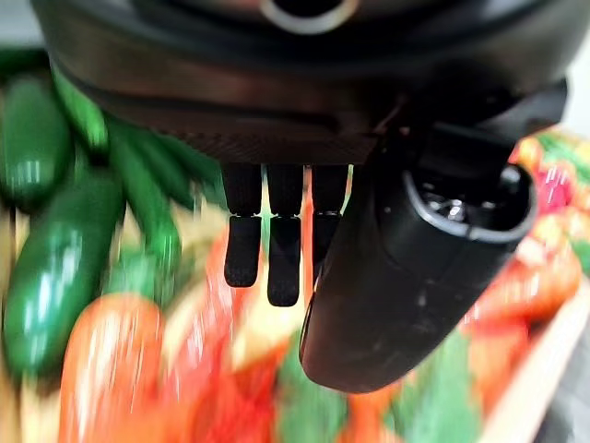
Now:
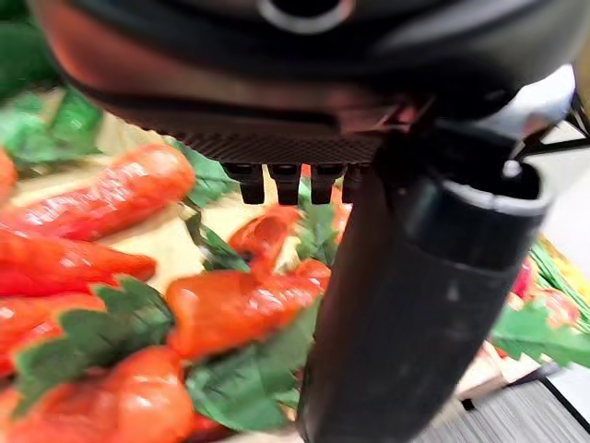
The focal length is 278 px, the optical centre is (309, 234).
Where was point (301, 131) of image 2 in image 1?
on the gripper
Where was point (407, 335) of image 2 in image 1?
on the gripper
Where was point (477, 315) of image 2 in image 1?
on the gripper
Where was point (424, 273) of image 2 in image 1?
on the gripper
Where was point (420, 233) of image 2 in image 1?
on the gripper
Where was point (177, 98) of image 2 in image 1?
on the gripper
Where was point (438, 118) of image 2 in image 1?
on the gripper
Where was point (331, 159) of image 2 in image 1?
on the gripper
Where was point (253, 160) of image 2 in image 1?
on the gripper
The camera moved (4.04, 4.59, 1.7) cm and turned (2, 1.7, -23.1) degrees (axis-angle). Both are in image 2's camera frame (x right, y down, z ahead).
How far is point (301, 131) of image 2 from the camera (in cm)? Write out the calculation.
Same point in image 1: it moves with the camera, so can't triangulate
Estimated depth ≈ 5.7 cm
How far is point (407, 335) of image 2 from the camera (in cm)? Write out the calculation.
Same point in image 1: it moves with the camera, so can't triangulate
Estimated depth ≈ 6.3 cm
